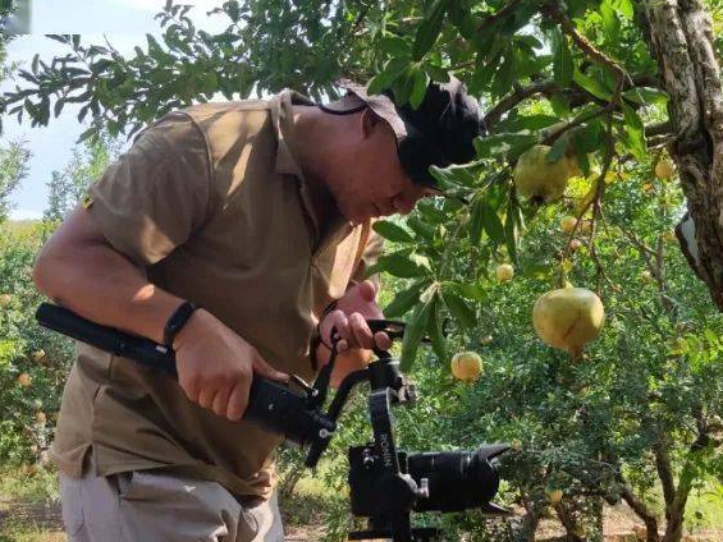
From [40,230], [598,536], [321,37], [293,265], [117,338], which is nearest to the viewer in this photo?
[117,338]

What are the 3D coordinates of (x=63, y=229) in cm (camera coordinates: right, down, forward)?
(-47, -7, 150)

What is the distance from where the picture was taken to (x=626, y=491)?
418 centimetres

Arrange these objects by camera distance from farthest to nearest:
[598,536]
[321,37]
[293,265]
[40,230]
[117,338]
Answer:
[40,230], [598,536], [321,37], [293,265], [117,338]

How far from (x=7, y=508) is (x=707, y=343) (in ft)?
23.2

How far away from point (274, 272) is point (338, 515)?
3159 millimetres

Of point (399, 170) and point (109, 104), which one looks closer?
point (399, 170)

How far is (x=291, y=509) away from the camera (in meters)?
8.00

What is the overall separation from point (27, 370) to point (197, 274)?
6.02 meters

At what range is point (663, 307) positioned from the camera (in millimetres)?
4042

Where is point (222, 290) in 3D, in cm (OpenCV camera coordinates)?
(-24, 3, 164)

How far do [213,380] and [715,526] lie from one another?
646cm

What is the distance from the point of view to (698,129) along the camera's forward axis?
4.72 feet

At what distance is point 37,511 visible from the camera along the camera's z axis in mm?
8356

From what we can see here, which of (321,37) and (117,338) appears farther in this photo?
(321,37)

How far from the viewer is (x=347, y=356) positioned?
1837 mm

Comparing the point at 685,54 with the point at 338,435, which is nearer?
the point at 685,54

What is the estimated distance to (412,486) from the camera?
4.84 ft

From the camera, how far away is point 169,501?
1.53 meters

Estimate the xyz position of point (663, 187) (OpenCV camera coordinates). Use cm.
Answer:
(117, -32, 355)

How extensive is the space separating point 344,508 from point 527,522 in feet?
3.14

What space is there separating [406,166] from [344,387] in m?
0.42

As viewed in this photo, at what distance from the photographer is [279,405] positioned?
4.64ft
